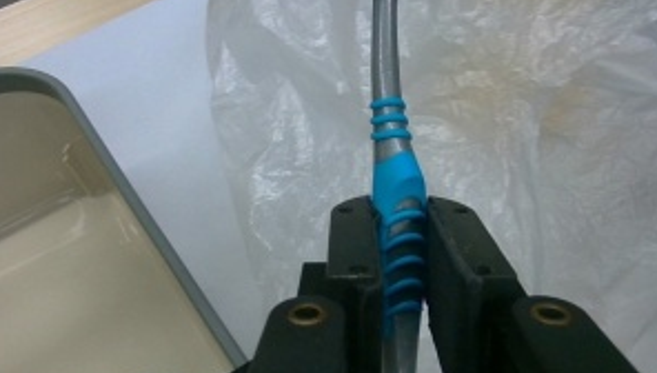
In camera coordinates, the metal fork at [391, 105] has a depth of 9.4 cm.
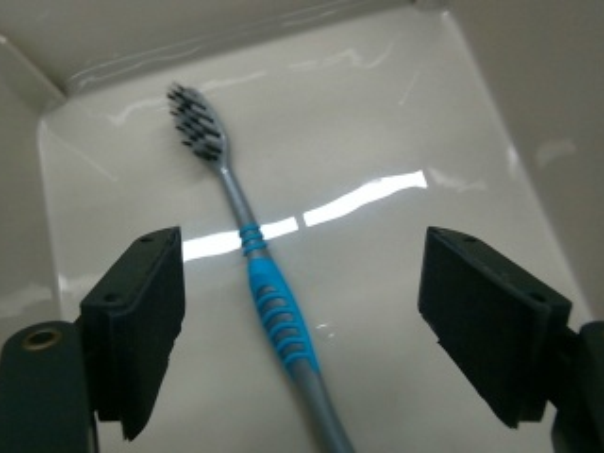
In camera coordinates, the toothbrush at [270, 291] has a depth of 13.0 cm.
